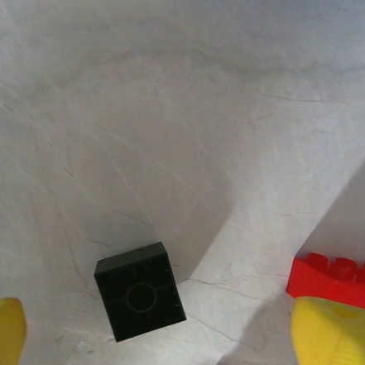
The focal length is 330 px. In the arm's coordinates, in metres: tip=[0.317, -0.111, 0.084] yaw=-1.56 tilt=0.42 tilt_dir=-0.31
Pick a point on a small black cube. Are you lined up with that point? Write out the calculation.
Small black cube: pixel (140, 289)
Going straight down, the gripper lands at: (141, 270)
Offset right in the picture ≈ 0.000 m
Offset up in the picture ≈ -0.009 m
Picture right, in the arm's axes = (cos(yaw), sin(yaw)) = (cos(-1.56), sin(-1.56)) = (0.011, -1.000)
Picture up, in the arm's axes = (-sin(yaw), cos(yaw)) = (1.000, 0.011)
Move = offset right · picture right + offset up · picture up = 0.000 · (0.011, -1.000) + (-0.009) · (1.000, 0.011) = (-0.009, 0.000) m
New position = tip + move = (0.317, -0.111) + (-0.009, 0.000) = (0.308, -0.111) m
Length of the move = √((-0.009)² + 0.000²) = 0.009 m
Lined up (within 0.02 m)? 0.009 < 0.02, so yes
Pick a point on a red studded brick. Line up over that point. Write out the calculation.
Red studded brick: pixel (353, 277)
Going straight down, the gripper lands at: (141, 270)
Offset right in the picture ≈ 0.095 m
Offset up in the picture ≈ -0.006 m
Picture right, in the arm's axes = (cos(yaw), sin(yaw)) = (cos(-1.56), sin(-1.56)) = (0.011, -1.000)
Picture up, in the arm's axes = (-sin(yaw), cos(yaw)) = (1.000, 0.011)
Move = offset right · picture right + offset up · picture up = 0.095 · (0.011, -1.000) + (-0.006) · (1.000, 0.011) = (-0.005, -0.095) m
New position = tip + move = (0.317, -0.111) + (-0.005, -0.095) = (0.312, -0.206) m
Length of the move = √((-0.005)² + (-0.095)²) = 0.095 m
Lined up before moving (within 0.02 m)? 0.095 ≥ 0.02, so no
